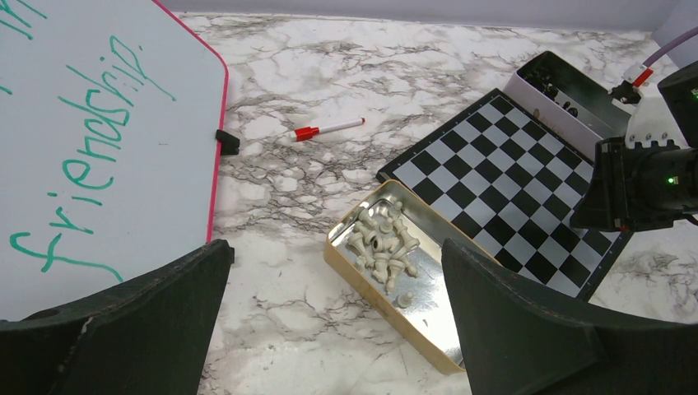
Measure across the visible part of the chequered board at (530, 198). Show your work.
True size ≈ 28.4 cm
Edges: (434, 131), (616, 258)
Apparent size = √((616 − 434)² + (258 − 131)²) = 222 px
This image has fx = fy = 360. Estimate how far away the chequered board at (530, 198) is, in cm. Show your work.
Distance = focal length × true size / apparent size = 360 × 28.4 / 222 = 46.1 cm
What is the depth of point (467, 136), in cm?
51.4
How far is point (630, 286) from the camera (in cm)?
44.8
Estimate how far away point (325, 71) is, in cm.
56.2
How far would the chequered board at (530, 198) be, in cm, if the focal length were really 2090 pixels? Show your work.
Distance = focal length × true size / apparent size = 2090 × 28.4 / 222 = 267.4 cm
